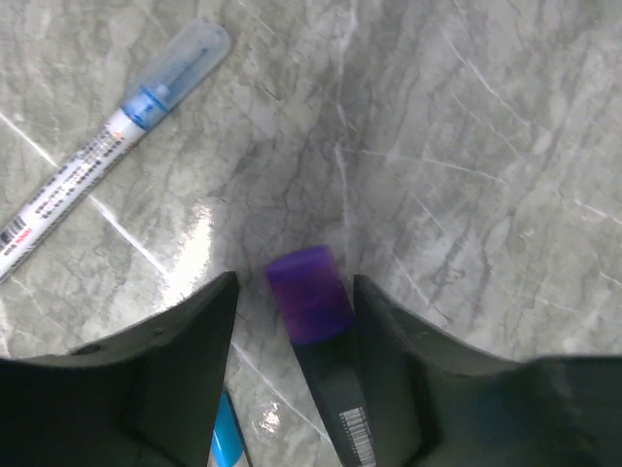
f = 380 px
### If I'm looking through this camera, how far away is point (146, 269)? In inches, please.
5.9

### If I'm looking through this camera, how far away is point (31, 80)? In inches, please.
5.3

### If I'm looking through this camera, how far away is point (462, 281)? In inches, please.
6.3

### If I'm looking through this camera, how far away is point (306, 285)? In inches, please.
5.4

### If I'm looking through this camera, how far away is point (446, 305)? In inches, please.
6.4

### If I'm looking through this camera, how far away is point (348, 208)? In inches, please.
5.9

